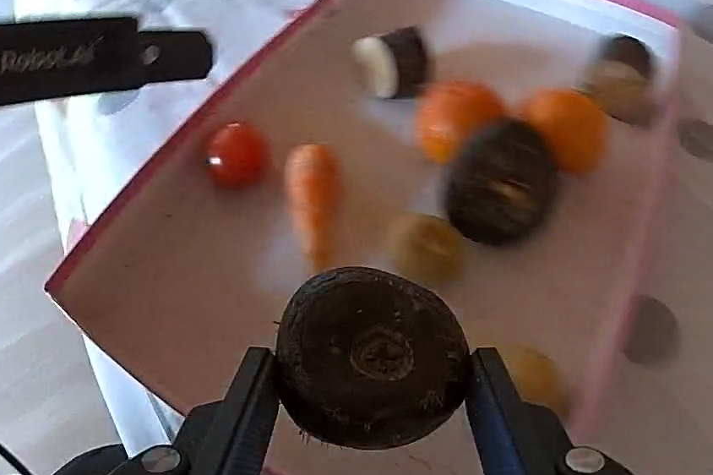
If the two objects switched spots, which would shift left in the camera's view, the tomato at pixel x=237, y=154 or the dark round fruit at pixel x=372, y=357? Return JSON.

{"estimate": "the dark round fruit"}

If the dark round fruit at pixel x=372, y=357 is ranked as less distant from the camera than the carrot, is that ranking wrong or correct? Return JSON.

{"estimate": "correct"}

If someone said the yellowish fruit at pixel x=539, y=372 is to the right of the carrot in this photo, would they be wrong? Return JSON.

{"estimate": "no"}

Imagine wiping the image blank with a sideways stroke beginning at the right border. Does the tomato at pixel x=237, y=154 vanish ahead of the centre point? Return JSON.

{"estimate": "no"}

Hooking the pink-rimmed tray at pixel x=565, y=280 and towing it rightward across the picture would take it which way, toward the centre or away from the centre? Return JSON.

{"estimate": "away from the centre"}

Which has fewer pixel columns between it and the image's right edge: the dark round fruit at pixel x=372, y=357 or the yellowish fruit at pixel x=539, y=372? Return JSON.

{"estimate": "the yellowish fruit"}

